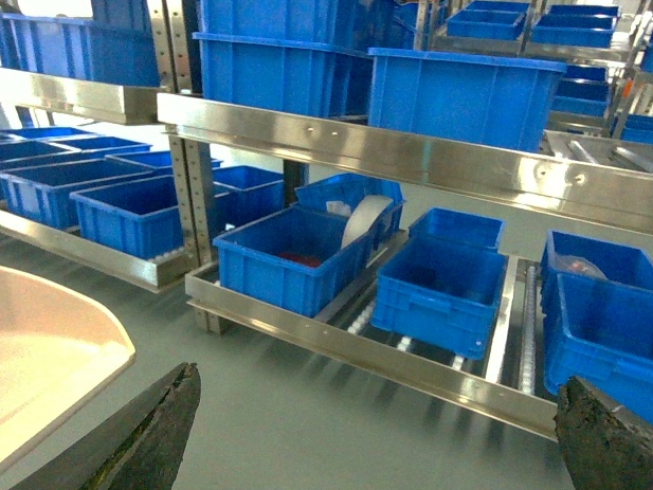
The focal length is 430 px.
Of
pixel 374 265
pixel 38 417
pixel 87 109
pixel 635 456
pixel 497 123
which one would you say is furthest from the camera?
pixel 374 265

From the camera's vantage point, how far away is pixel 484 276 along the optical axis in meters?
1.435

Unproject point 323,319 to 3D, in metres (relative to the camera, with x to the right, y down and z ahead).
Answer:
(-0.008, 0.209, 1.189)

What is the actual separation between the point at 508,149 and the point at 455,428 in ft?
3.068

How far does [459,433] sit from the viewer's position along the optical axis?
1295mm

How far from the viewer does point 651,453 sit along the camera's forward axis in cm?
6.8

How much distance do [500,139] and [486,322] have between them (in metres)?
0.482

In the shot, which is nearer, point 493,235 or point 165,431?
point 165,431

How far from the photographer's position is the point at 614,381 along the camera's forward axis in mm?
941

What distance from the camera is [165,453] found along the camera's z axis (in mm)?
85

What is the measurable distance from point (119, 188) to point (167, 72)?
0.670 metres

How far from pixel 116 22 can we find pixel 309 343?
154.8 centimetres

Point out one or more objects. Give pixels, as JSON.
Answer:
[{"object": "steel shelf", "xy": [436, 162]}]

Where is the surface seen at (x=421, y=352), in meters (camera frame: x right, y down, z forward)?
(0.269, 0.305, 1.179)

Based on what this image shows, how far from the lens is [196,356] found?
60.90 inches

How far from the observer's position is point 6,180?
1.719m

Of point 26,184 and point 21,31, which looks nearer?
point 21,31

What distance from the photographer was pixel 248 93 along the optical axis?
1.015 metres
